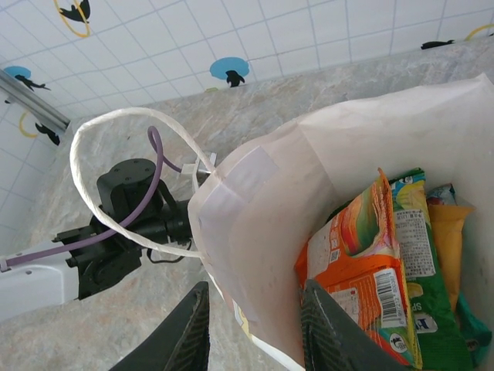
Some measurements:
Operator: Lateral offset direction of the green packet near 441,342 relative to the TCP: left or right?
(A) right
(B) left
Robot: (A) right
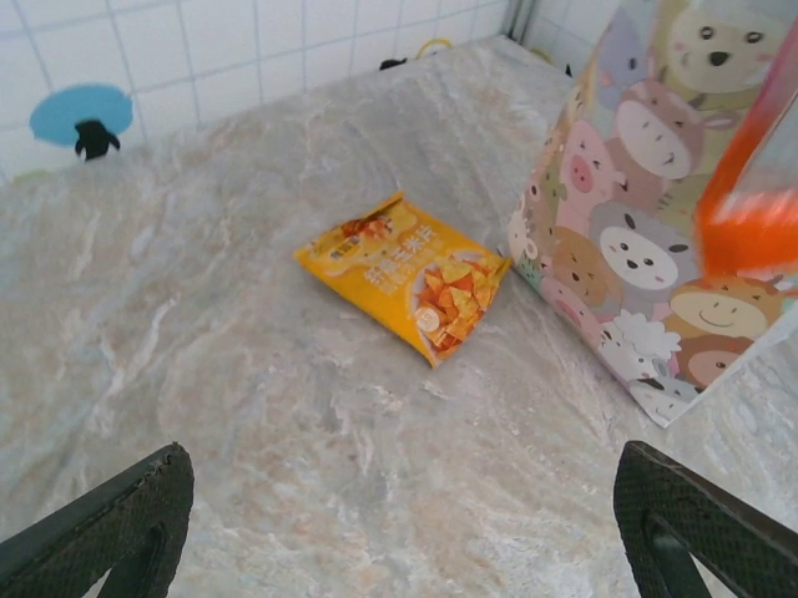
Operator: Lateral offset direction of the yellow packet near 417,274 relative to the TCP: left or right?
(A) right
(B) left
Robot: (A) right
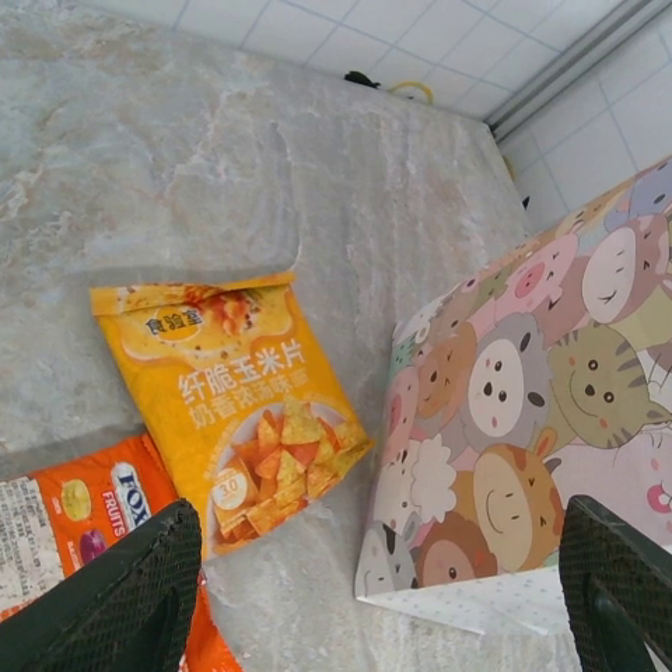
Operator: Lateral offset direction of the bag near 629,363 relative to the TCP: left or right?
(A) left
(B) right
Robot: (B) right
